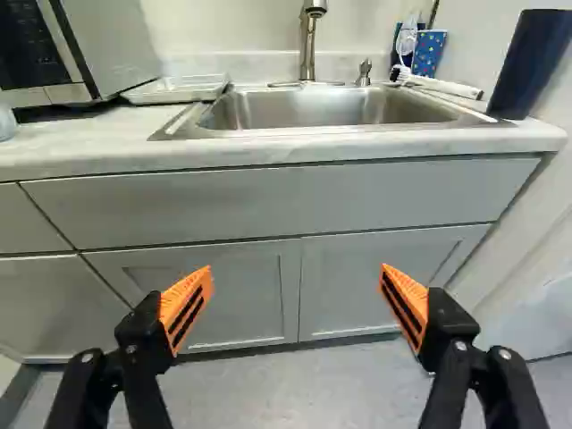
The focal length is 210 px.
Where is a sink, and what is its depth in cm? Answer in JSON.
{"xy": [331, 106], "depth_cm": 71.4}
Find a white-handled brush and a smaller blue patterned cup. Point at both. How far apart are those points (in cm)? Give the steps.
White-handled brush: at (444, 87), depth ≈ 59.4 cm
Smaller blue patterned cup: at (429, 53), depth ≈ 62.6 cm
Difference in the image plane ≈ 12.6 cm
Depth difference = 62.6 - 59.4 = 3.2 cm
Total distance = √(difference in the image plane² + depth difference²) = √(12.6² + 3.2²) = 13.0 cm
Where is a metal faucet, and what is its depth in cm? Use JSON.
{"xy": [308, 46], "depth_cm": 63.5}
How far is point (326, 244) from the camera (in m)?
0.48
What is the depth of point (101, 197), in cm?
34.6
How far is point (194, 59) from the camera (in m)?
0.71
